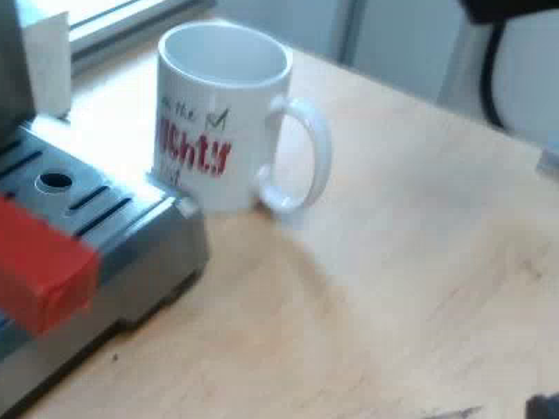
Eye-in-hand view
The white mug @ column 208, row 133 is approximately 10 centimeters in width.
